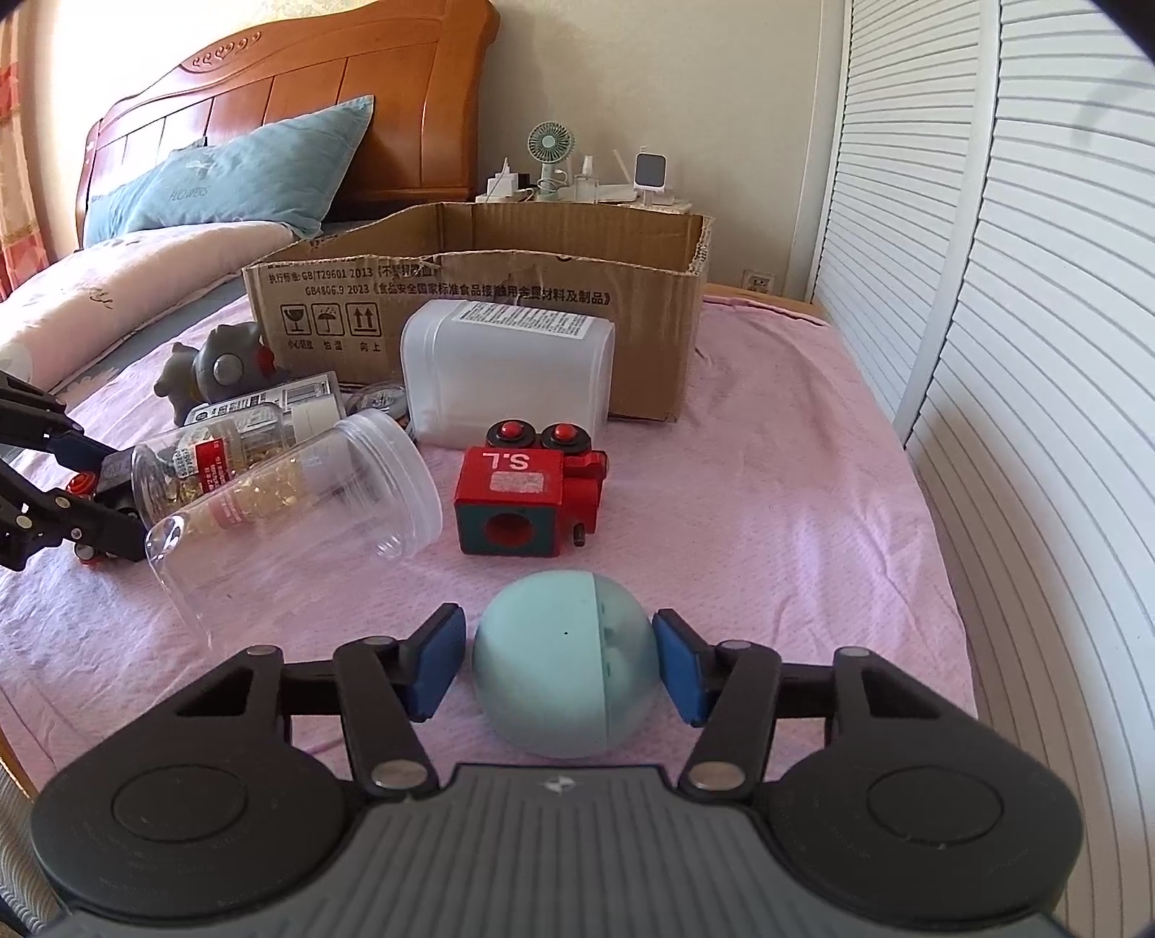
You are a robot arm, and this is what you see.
What depth does the camera see the blue pillow at (282, 170) at, in cm? Don't use digits. Answer: ninety centimetres
How wide is the red block toy at (527, 493), so I know how far to open the claw, in cm? Don't use digits. Answer: five centimetres
between the white container at (478, 366) and the teal ball at (567, 682) which is further from camera Answer: the white container
